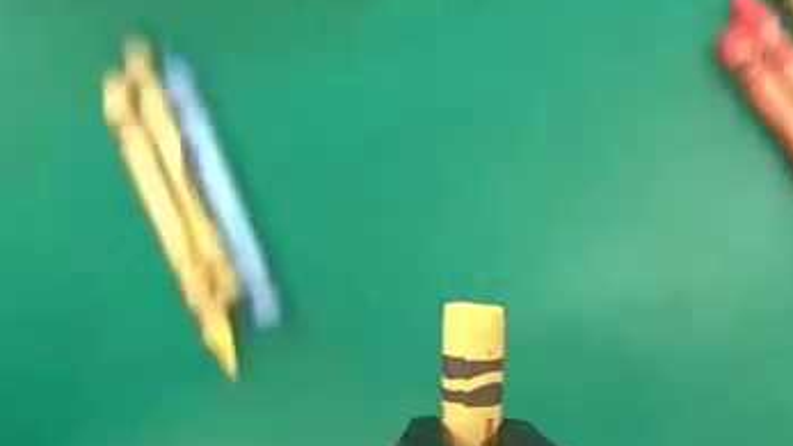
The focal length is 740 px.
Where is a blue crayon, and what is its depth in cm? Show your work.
Pixel: (199, 133)
Endpoints: (168, 55), (272, 326)
Size in the image = sqrt((272 - 168)**2 + (326 - 55)**2) = 290 px
Physical size ~ 8.8 cm
Distance = focal length * physical size / size in the image = 740 * 8.8 / 290 = 22.5 cm
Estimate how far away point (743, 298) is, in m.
0.219
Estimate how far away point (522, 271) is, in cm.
22.3
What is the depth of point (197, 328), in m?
0.230
